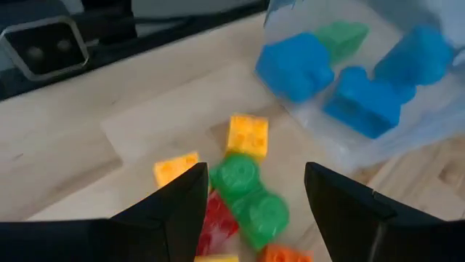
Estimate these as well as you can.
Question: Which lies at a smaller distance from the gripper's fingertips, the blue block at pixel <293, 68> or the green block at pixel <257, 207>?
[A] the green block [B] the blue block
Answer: [A]

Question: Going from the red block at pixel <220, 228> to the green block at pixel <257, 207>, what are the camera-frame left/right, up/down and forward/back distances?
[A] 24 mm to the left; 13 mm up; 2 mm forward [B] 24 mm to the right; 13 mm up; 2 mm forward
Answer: [B]

